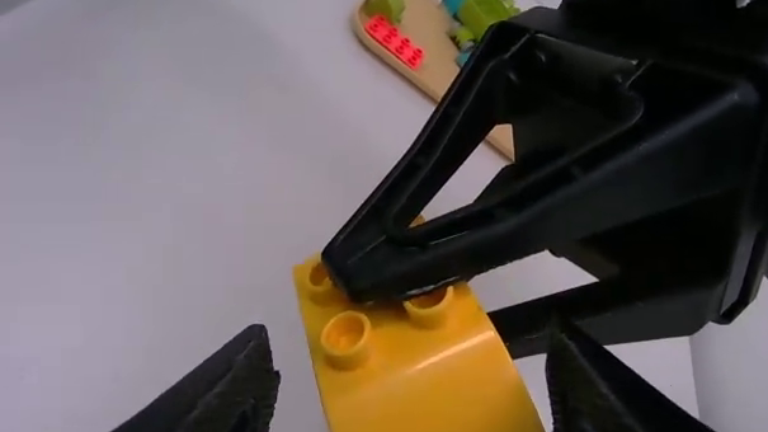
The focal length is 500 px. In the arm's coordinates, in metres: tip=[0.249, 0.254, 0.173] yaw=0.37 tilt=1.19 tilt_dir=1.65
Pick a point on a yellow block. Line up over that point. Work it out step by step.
Yellow block: pixel (432, 404)
Spot straight below the gripper: (411, 351)
Offset right in the image ≈ -0.003 m
Offset up in the image ≈ -0.012 m
Image right, in the arm's axes = (cos(yaw), sin(yaw)) = (cos(0.37), sin(0.37)) = (0.932, 0.362)
Image up, in the arm's axes = (-sin(yaw), cos(yaw)) = (-0.362, 0.932)
Move = offset right * image right + offset up * image up = -0.003 * (0.932, 0.362) + (-0.012) * (-0.362, 0.932) = (0.002, -0.012) m
Goal = tip + move = (0.249, 0.254) + (0.002, -0.012) = (0.251, 0.242) m
Length of the move = sqrt(0.002^2 + (-0.012)^2) = 0.012 m
Lined up already (within 0.02 m)? 0.012 < 0.02, so yes
